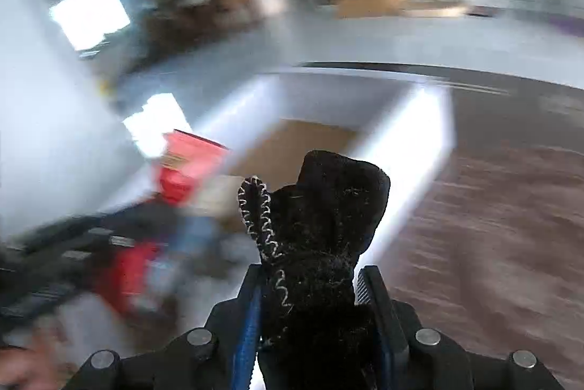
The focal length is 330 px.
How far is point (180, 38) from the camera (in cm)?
400.1
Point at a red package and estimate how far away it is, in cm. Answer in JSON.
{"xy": [191, 159], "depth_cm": 19.0}
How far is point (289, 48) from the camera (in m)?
2.677
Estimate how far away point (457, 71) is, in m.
0.539
